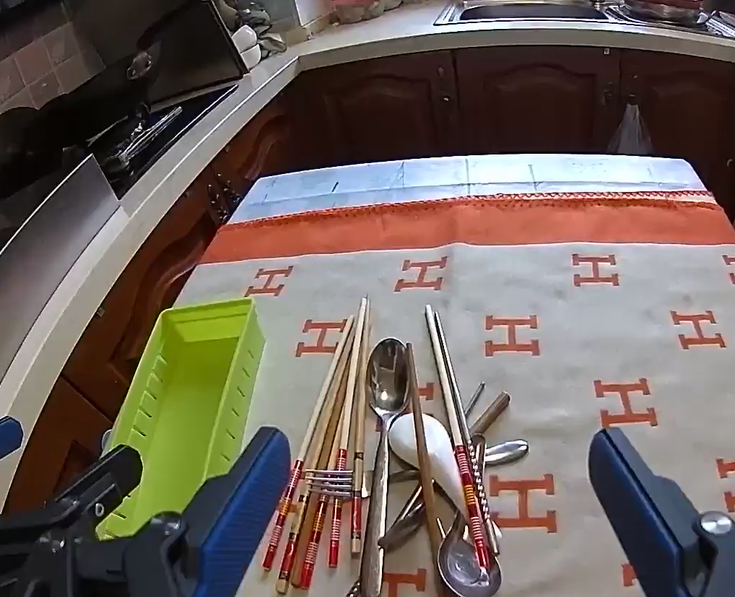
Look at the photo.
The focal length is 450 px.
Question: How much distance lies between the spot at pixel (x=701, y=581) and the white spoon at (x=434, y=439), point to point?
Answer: Approximately 0.247 m.

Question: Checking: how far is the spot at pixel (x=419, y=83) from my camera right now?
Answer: Approximately 0.891 m.

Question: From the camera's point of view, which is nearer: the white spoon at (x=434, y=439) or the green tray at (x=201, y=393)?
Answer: The white spoon.

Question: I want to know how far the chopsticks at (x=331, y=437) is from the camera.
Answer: Approximately 0.335 m.

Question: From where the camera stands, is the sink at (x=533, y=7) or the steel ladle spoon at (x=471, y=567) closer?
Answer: The steel ladle spoon.

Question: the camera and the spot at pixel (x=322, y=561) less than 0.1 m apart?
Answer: Nope.

